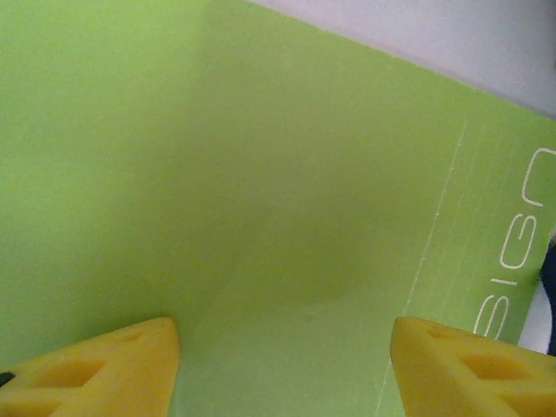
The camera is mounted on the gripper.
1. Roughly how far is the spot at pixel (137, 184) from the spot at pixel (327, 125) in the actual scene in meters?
approx. 0.055 m
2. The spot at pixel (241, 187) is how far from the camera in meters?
approx. 0.095 m
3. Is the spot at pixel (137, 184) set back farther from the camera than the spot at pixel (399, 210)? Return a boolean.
false
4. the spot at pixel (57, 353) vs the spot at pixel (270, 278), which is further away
the spot at pixel (270, 278)
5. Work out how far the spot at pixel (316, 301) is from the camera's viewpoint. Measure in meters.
approx. 0.108 m
